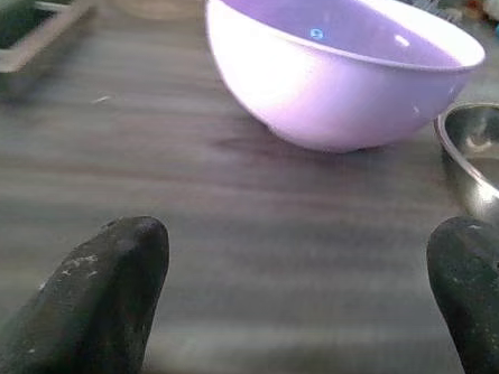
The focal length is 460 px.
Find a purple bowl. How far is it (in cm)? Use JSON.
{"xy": [335, 72], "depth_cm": 18.3}
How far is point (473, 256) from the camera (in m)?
0.082
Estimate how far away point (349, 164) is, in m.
0.231
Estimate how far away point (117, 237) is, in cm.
8.3
